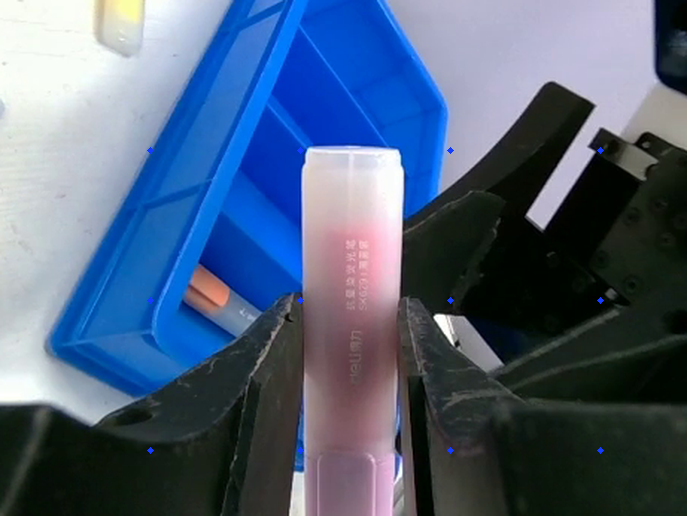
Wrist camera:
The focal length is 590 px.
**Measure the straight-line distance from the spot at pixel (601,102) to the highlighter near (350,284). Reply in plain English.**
Just about 55.2 cm.

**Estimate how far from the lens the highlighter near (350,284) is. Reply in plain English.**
Looks like 13.5 cm.

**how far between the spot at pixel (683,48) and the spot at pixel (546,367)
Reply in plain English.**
11.6 cm or so.

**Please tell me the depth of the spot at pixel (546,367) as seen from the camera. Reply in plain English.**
Somewhere near 15.3 cm.

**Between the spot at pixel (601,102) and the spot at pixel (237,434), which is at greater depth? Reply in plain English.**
The spot at pixel (601,102) is further.

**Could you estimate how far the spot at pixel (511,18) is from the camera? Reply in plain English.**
It's about 60.7 cm away.

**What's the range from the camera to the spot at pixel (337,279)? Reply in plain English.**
The spot at pixel (337,279) sits about 13.5 cm away.

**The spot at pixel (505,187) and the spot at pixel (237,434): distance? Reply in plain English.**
About 15.8 cm.

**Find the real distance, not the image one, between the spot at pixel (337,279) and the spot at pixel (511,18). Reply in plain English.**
roughly 56.8 cm

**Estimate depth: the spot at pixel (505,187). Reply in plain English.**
Somewhere near 21.2 cm.

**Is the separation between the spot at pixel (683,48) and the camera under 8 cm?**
No.

